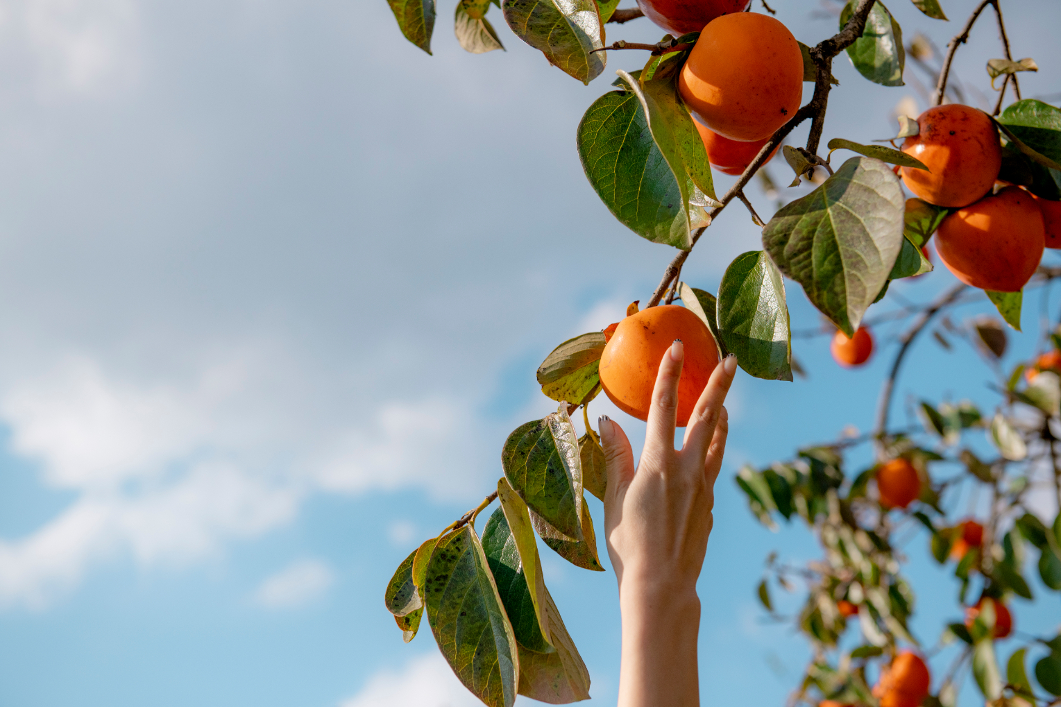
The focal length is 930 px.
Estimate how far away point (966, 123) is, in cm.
68.1
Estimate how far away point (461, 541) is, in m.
0.659
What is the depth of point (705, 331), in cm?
62.4
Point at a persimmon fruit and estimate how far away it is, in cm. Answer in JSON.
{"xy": [744, 76], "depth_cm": 56.1}
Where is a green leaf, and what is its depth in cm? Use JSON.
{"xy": [842, 238], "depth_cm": 51.3}
